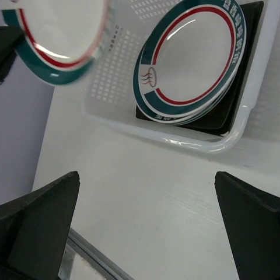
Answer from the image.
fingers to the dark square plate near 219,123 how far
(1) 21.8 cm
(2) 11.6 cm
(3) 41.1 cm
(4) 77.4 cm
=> (1) 21.8 cm
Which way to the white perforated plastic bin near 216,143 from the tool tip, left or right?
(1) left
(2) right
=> (2) right
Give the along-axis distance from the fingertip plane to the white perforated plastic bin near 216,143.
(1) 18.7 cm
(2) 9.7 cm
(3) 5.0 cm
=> (2) 9.7 cm
